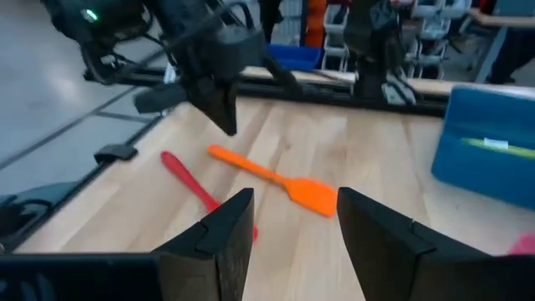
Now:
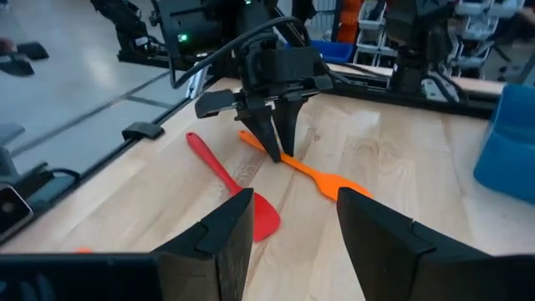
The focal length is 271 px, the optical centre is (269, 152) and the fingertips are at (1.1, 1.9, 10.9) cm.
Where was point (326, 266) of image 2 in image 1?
[302, 274]
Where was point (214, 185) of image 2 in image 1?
[191, 202]
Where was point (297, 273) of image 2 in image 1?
[275, 282]
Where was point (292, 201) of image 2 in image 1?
[267, 211]
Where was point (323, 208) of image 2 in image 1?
[296, 217]
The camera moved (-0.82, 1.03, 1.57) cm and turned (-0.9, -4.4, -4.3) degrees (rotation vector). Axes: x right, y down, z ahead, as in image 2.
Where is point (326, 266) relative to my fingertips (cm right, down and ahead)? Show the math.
In image 1: (302, 274)
Lens distortion: small
With the camera's turn undone = (302, 274) rotated by (0.9, 4.4, 4.3) degrees = (314, 273)
Parallax in x = 314 − 326 = -12 px
Pixels from centre = 314 − 269 = 45 px
Depth = (focal length × move right − pixels from centre × move ahead) / parallax = (271 × (-0.82) − 45 × 1.57) / (-12) = (-222.22 − 70.65) / (-12) = -292.87 / (-12) = 24.4 cm
Right of the camera ≈ 5.2 cm
Down from the camera ≈ 10.4 cm
From the fingertips = (right, down, depth) − fingertips = (5.2, 10.4, 24.4) − (1.1, 1.9, 10.9) = (4.1, 8.5, 13.5) cm
Is that point where the fingertips would close? no
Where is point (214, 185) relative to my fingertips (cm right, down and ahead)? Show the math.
In image 1: (191, 202)
Lens distortion: small
With the camera's turn undone = (191, 202) rotated by (0.9, 4.4, 4.3) degrees = (210, 192)
Parallax in y = 192 − 185 = 7 px, too small to triangulate
Estimated depth ≈ 31.9 cm
Right of the camera = (x − centre x) × depth / focal length = (214 − 269) × 31.9 / 271 = -6.5 cm
Down from the camera = (y − centre y) × depth / focal length = (185 − 152) × 31.9 / 271 = 3.9 cm
From the fingertips = (right, down, depth) − fingertips = (-6.5, 3.9, 31.9) − (1.1, 1.9, 10.9) = (-7.6, 2.0, 21.0) cm
Is that point where the fingertips would close? no
